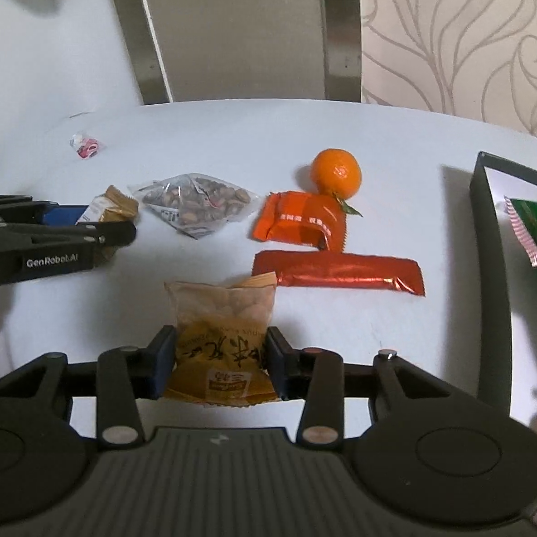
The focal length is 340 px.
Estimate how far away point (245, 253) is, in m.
0.25
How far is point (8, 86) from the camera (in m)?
0.49
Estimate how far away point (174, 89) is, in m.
0.56
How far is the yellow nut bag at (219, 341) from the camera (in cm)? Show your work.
True size ≈ 4.7 cm
Edges: (219, 286), (220, 404)
Size in the image = √((220 − 219)² + (404 − 286)²) = 118 px
Distance from the camera = focal length × true size ÷ size in the image = 340 × 4.7 ÷ 118 = 13.5 cm
